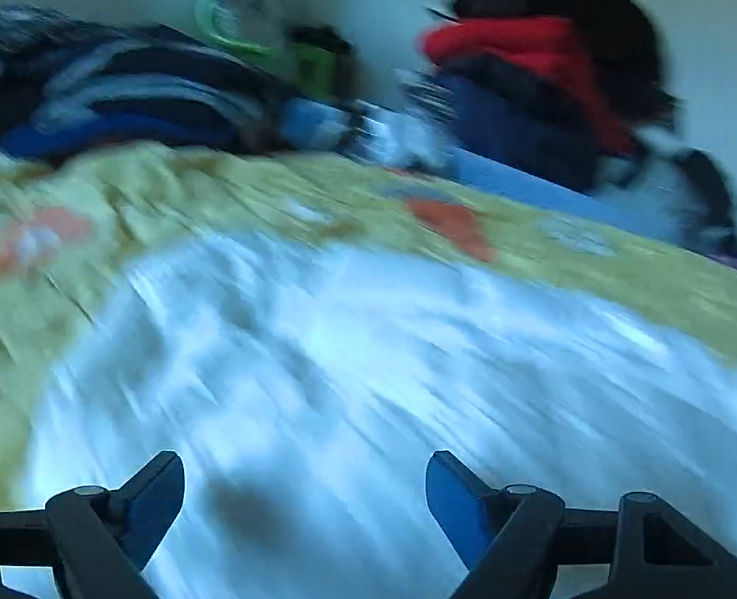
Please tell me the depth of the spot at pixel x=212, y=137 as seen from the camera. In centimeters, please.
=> Around 57 centimeters.
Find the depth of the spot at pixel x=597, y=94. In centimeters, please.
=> I'd estimate 148 centimeters.
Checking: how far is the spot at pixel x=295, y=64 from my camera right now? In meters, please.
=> Estimated at 2.21 meters.
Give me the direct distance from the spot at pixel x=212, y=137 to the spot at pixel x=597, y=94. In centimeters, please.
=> approx 132 centimeters
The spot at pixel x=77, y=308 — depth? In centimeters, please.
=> The camera is 29 centimeters from the spot at pixel x=77, y=308.
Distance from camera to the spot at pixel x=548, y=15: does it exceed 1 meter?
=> Yes
